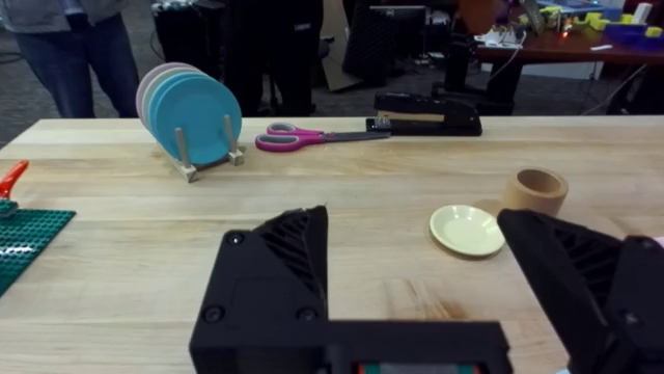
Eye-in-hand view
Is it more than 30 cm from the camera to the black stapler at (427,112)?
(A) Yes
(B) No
A
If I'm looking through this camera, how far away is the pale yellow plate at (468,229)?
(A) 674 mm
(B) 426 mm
B
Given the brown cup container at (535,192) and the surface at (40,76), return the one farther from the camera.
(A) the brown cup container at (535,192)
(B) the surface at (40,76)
B
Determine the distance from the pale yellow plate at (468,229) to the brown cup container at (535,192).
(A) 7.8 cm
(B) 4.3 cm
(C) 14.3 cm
A
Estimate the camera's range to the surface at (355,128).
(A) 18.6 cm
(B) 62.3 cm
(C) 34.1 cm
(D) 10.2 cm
B
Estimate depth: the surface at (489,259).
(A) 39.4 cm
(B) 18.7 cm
A
